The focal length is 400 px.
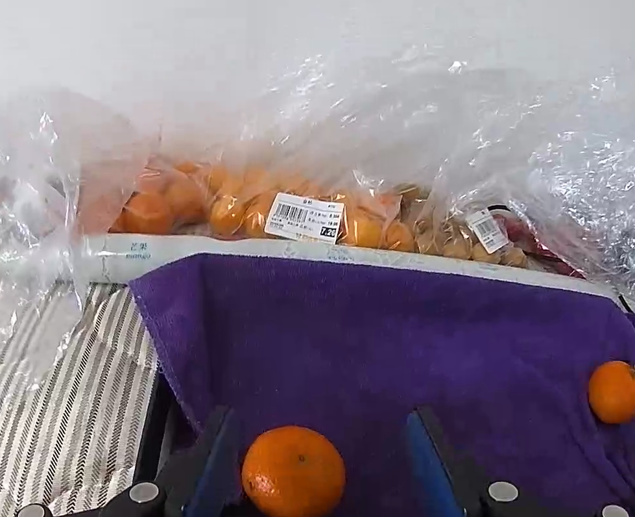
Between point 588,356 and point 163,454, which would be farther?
point 588,356

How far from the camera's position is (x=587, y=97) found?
278 millimetres

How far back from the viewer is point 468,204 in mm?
320

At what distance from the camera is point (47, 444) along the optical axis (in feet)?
0.49

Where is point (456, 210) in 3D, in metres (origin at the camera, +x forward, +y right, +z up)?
(0.317, 0.115, 0.042)

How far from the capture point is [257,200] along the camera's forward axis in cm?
31.8

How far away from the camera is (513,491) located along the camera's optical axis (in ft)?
0.23

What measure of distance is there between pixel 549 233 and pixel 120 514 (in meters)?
0.34

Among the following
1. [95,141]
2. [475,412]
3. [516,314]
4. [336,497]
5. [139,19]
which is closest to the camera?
[336,497]

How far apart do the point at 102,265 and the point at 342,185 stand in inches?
7.73

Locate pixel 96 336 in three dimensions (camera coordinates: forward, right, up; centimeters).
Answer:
(21.5, -13.6, -4.4)

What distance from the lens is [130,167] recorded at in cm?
26.7

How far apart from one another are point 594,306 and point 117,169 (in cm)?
37.7

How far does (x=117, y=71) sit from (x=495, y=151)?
1.170ft

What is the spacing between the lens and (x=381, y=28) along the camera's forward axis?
1.057ft

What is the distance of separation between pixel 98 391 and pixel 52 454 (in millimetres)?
45

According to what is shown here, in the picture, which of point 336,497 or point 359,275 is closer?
point 336,497

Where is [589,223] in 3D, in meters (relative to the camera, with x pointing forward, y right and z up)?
(0.305, 0.249, 0.041)

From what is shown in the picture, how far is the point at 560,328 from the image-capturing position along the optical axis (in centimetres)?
25.8

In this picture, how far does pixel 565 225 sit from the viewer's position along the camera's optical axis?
0.31m

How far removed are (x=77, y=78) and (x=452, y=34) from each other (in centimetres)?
35.7

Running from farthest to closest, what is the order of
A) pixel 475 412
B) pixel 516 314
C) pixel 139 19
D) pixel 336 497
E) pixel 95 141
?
pixel 139 19 > pixel 516 314 > pixel 95 141 > pixel 475 412 > pixel 336 497

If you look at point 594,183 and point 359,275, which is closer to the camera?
point 359,275
